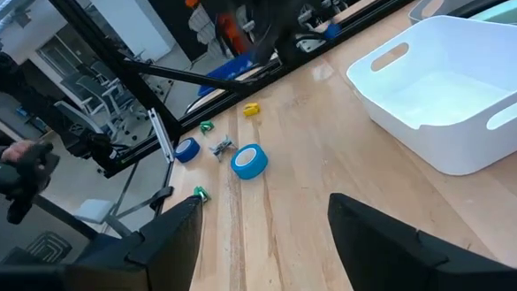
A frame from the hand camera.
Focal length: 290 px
[request] How far does the white bin at <441, 96> sit to either side of the jaws?
[reply] right: 260 mm
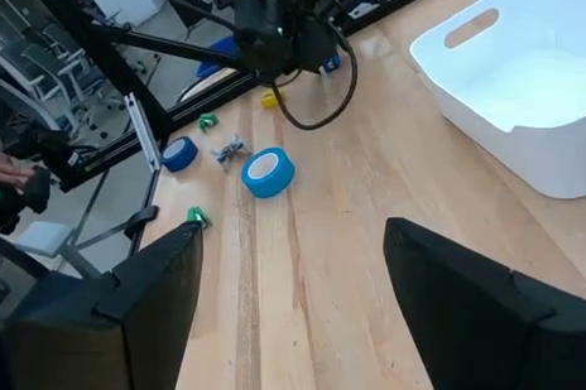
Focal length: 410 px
[request] How far does the white bin at <544, 86> sit to either side of the jaws?
[reply] right: 262 mm
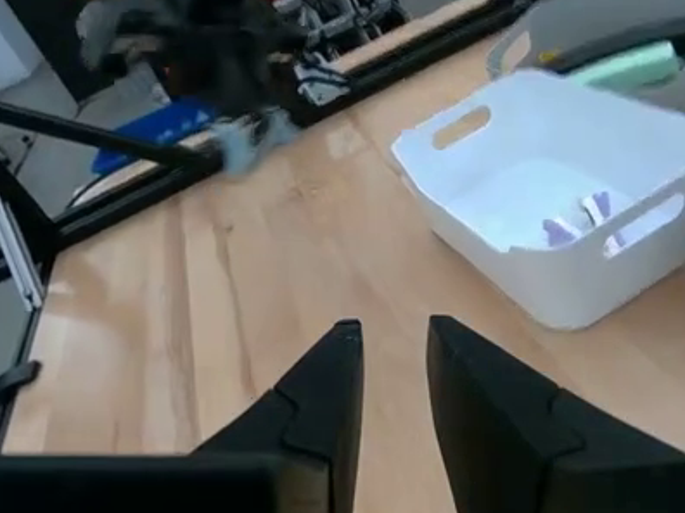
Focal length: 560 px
[request] How far does the white bin at <549, 154> sit to either side of the jaws?
[reply] right: 171 mm
